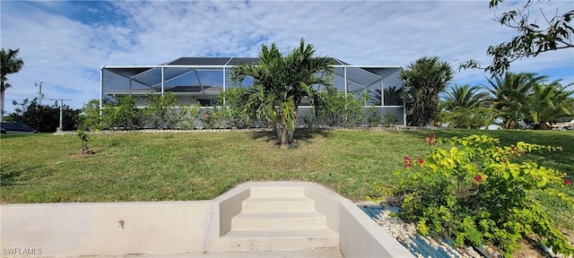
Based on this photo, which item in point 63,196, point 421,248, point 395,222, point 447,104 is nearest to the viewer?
point 421,248

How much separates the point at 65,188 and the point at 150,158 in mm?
2043

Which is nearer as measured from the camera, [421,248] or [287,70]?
[421,248]

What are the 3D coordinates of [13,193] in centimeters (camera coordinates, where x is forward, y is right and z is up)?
(404, -388, -91)

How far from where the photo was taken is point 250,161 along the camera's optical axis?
6.16 metres

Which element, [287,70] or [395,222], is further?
[287,70]

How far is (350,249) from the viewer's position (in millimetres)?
2904

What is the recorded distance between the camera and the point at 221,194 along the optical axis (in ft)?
13.3

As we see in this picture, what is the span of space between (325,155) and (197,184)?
9.86ft

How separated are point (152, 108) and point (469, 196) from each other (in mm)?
9033

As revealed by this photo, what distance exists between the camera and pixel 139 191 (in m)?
4.18

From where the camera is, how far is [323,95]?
6.76 meters

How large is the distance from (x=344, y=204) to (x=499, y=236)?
1445mm

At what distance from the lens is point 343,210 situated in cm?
323

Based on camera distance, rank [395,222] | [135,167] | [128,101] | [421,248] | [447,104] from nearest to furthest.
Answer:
[421,248], [395,222], [135,167], [128,101], [447,104]

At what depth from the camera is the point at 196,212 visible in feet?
11.0

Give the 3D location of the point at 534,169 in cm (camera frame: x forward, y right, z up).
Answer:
(223, 193, -32)

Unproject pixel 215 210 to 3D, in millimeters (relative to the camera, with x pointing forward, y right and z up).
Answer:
(3395, -847, -964)

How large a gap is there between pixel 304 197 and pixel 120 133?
24.0ft

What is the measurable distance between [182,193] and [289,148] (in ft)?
10.9

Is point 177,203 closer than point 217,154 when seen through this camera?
Yes

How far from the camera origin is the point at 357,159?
616 centimetres

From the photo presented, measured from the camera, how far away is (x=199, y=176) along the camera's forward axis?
503 centimetres
